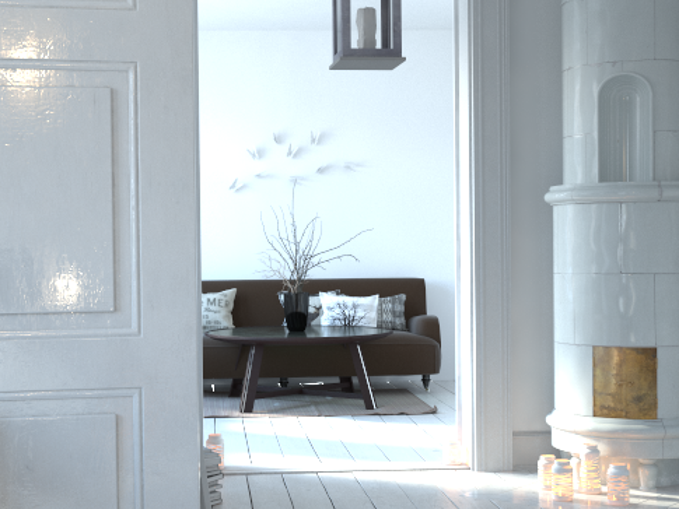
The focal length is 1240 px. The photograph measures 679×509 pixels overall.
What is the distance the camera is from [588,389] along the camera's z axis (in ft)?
18.1

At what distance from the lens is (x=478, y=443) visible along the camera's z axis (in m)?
5.94

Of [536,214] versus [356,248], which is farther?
[356,248]

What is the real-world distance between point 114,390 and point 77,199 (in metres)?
0.43

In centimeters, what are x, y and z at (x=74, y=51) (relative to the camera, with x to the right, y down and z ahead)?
(-58, -44, 268)

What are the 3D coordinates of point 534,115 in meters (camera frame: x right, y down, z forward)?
(0.93, -0.67, 6.01)

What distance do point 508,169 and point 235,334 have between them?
2.95 metres

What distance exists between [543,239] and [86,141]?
3.67 m

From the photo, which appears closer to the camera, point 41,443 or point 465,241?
point 41,443

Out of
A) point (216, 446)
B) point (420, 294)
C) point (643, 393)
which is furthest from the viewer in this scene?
point (420, 294)

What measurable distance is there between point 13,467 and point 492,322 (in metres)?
3.59

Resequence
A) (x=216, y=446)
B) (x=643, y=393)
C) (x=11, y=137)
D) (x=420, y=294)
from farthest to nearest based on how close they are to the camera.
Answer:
(x=420, y=294)
(x=216, y=446)
(x=643, y=393)
(x=11, y=137)

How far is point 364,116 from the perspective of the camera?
9.93 metres

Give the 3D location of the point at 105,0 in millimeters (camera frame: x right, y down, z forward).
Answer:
(-513, -556, 2708)

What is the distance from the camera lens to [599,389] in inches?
216

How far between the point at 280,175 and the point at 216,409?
2.37m

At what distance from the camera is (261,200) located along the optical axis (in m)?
9.85

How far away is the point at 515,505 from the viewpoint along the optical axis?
16.9ft

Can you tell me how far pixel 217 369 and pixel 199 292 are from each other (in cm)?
316

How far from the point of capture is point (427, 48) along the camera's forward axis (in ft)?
32.7

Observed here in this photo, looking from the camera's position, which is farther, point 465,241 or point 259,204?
point 259,204

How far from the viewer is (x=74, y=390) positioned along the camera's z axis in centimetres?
269

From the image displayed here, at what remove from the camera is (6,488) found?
2.65 metres
